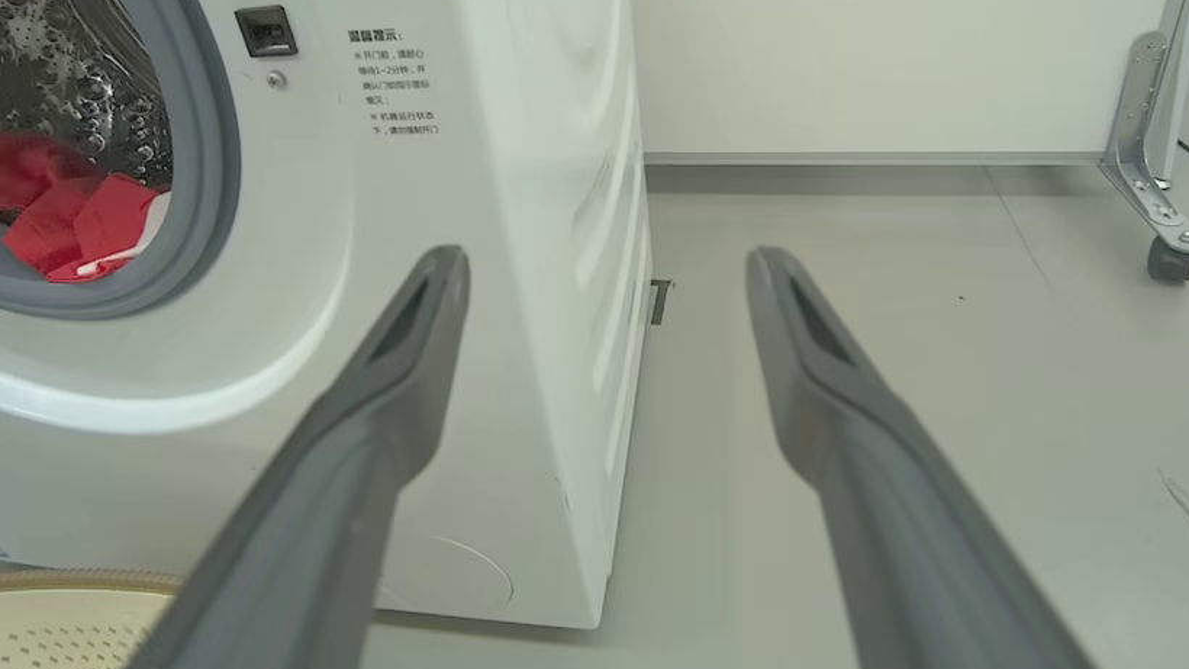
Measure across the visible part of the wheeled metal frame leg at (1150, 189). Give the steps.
Physical span ≈ 26.9 cm
Opposite edges: (1126, 68), (1169, 280)
Span in pixels = √((1169 − 1126)² + (280 − 68)²) = 216 px
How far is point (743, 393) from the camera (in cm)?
76.3
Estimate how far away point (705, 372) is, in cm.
79.3
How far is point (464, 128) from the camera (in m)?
0.307
